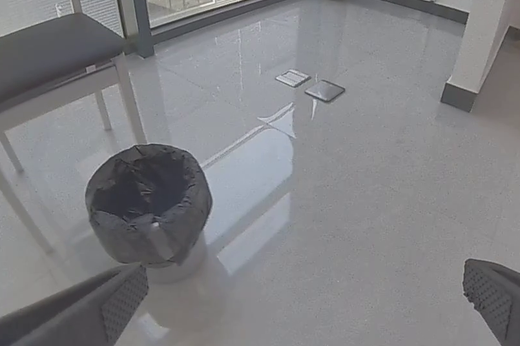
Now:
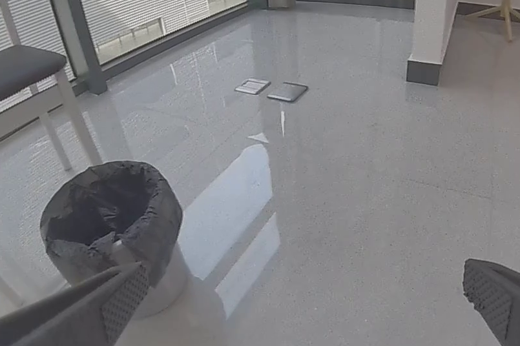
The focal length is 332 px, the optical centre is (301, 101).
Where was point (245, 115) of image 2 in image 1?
[279, 106]
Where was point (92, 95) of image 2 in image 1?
[138, 57]
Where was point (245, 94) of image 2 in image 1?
[284, 85]
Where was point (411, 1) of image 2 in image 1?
[463, 16]
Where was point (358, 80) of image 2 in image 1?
[394, 91]
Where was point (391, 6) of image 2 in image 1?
[442, 16]
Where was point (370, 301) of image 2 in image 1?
[359, 309]
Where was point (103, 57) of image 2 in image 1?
[154, 20]
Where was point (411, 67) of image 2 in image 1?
[448, 89]
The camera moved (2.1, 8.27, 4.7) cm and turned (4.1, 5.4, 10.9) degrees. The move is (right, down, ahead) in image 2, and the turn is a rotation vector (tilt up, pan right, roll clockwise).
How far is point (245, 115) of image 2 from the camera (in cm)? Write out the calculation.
Match in image 1: (279, 106)
Lens distortion: small
Corrected for the turn = (279, 106) rotated by (-4.1, -5.4, -10.9) degrees = (251, 137)
Disparity in y = 137 − 115 = 22 px
Pixels from centre = 137 − 101 = 36 px
Depth = (focal length × move down − pixels from centre × move ahead) ÷ disparity = (332 × 8.27 − 36 × 4.7) ÷ 22 = (2745.64 − 169.2) ÷ 22 = 2576.44 ÷ 22 = 117.1 cm
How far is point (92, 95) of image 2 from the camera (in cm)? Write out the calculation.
Match in image 1: (138, 57)
Lens distortion: too large to triangulate
Estimated depth ≈ 140.9 cm
